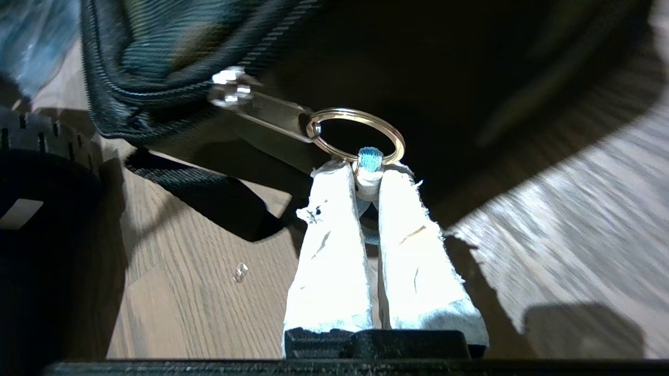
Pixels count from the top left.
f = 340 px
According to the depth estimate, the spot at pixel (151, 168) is 6.0 in from the camera.
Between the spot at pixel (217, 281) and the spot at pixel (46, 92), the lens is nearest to the spot at pixel (217, 281).
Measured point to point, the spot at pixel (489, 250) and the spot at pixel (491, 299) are 1.1 in apart.
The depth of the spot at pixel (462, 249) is 8.3 in.
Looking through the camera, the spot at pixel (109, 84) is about 3.8 in away.
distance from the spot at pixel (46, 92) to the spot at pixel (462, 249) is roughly 27.3 in
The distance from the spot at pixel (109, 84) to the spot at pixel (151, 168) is 2.5 in.
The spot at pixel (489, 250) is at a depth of 8.1 in.
